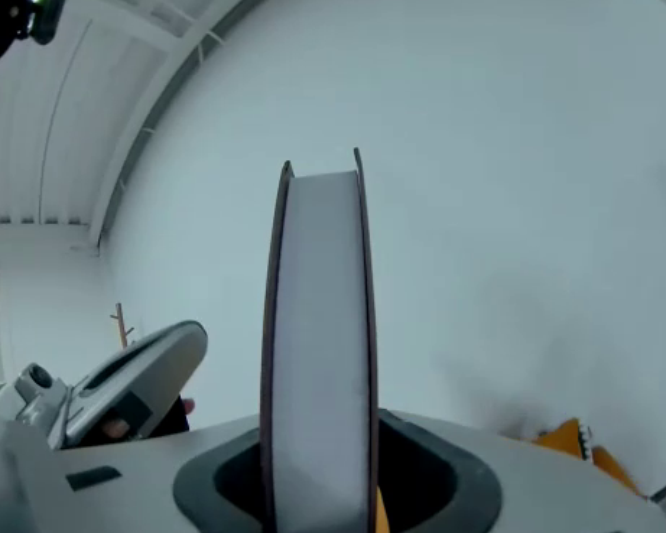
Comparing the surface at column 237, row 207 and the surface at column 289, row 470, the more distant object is the surface at column 237, row 207.
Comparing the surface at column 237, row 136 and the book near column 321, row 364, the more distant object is the surface at column 237, row 136.
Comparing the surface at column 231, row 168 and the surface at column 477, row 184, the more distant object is the surface at column 231, row 168.
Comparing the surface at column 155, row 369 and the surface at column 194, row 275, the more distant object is the surface at column 194, row 275.
